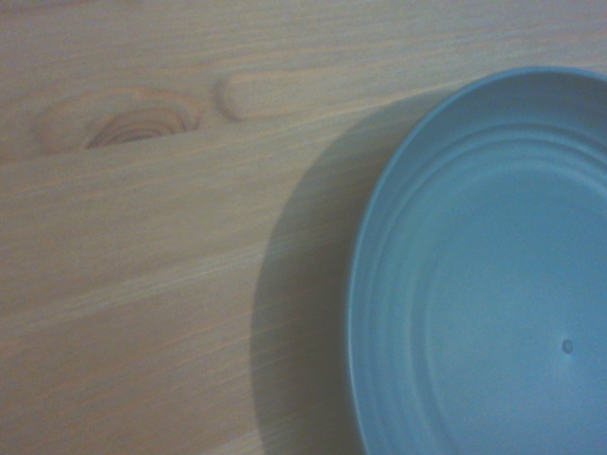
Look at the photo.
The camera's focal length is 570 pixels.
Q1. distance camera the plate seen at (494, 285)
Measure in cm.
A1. I'd say 19.9cm.

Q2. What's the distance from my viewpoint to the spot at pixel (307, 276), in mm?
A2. 183mm from the camera.

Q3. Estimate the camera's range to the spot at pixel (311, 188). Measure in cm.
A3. That's 19.0cm.

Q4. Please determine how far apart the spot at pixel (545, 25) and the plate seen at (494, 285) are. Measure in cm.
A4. It comes to 12.5cm.

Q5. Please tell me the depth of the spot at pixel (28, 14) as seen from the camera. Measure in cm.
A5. That's 16.9cm.

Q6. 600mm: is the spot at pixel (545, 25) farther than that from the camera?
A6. nope

